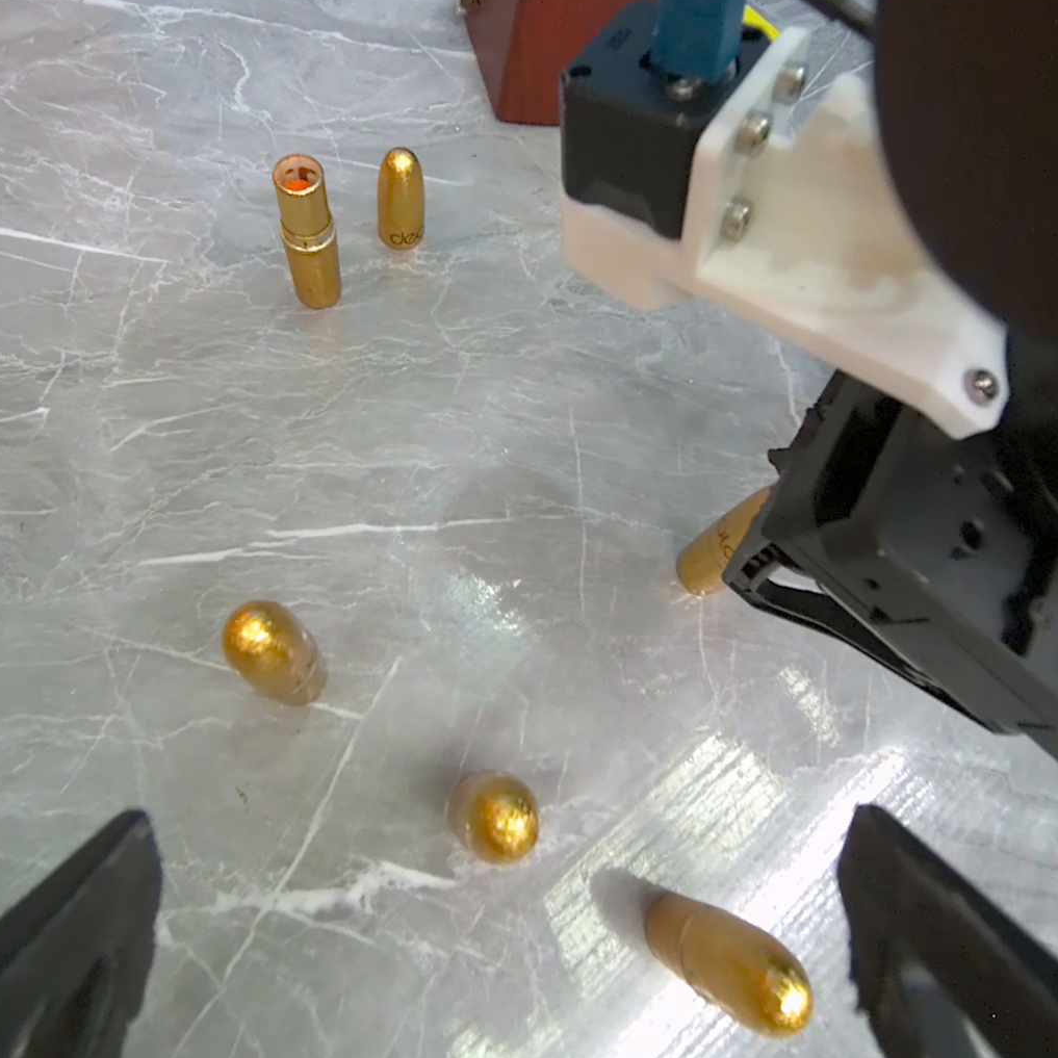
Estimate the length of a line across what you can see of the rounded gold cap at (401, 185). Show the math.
Physical span ~ 3.9 cm
Opposite edges: (401, 148), (401, 250)
Span in pixels = 250 - 148 = 102 px
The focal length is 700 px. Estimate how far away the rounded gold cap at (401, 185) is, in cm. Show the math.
Distance from the camera = focal length * physical span / span in pixels = 700 * 3.9 / 102 = 26.8 cm
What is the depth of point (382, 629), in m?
0.233
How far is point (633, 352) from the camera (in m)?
0.287
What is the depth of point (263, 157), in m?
0.303
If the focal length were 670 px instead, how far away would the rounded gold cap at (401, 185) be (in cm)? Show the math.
Distance from the camera = focal length * physical span / span in pixels = 670 * 3.9 / 102 = 25.6 cm
